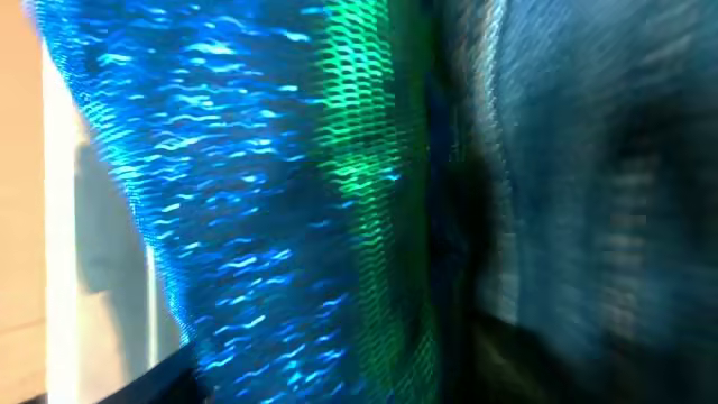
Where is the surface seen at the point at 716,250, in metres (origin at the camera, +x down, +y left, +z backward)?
(0.009, -0.061, -0.061)

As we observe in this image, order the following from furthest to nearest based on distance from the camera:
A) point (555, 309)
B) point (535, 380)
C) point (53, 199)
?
point (53, 199) → point (555, 309) → point (535, 380)

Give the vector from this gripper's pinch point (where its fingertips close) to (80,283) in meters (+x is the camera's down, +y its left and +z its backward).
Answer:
(0.001, 0.120, -0.063)

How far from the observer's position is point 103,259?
16.4 cm

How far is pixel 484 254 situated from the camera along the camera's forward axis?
96mm

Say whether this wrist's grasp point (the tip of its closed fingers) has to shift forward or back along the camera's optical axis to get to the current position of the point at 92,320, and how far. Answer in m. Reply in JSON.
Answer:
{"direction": "forward", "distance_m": 0.066}

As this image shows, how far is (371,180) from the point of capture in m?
0.07

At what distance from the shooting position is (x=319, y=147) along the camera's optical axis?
0.07 metres

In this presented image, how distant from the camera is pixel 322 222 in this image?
7.0 centimetres

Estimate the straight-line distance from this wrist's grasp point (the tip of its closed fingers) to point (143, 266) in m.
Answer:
0.13

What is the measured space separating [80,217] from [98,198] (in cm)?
1.1

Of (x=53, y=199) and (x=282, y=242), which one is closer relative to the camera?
(x=282, y=242)

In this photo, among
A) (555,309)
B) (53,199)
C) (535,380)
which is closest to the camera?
(535,380)

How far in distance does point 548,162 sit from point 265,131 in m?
0.06

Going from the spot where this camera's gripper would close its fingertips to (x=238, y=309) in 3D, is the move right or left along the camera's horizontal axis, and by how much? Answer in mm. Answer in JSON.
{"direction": "left", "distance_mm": 22}

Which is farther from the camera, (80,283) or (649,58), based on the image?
(80,283)

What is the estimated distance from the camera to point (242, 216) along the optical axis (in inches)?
2.72

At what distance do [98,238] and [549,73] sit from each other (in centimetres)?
18.5

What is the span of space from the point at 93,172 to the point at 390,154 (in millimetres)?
152

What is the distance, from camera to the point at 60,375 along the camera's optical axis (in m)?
0.16

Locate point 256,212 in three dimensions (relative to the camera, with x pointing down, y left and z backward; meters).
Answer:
(0.002, 0.019, -0.069)

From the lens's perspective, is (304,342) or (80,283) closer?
(304,342)

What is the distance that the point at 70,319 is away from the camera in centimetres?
15.5

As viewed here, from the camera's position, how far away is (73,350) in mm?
156

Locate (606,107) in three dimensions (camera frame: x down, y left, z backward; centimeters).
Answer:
(-1.9, -5.1, -7.3)
